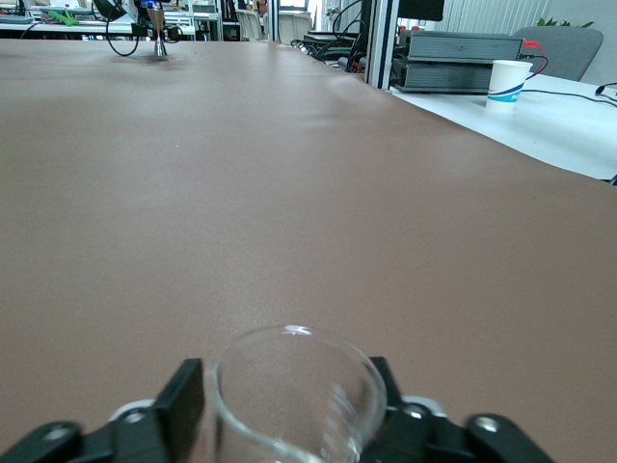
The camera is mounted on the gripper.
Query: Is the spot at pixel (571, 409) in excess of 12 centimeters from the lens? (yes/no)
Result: Yes
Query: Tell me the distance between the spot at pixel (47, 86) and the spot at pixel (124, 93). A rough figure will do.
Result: 18 centimeters
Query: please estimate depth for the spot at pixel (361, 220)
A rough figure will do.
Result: 31 centimeters
